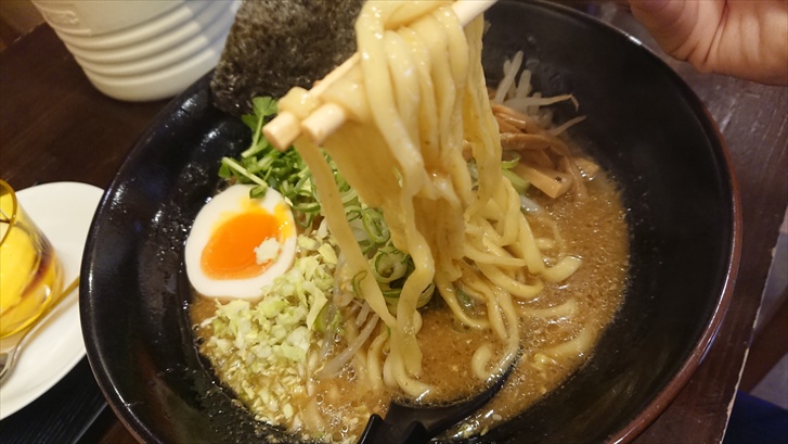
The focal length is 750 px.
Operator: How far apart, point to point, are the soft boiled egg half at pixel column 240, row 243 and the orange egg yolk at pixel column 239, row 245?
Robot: around 0.1 centimetres
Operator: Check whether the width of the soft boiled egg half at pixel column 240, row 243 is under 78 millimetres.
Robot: yep
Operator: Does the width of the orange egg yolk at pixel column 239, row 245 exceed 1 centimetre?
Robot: yep
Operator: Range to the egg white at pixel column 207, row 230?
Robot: around 31.1 centimetres
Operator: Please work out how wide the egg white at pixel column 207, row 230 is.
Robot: around 4.3 centimetres
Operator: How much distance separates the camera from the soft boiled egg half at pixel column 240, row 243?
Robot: around 30.6 centimetres
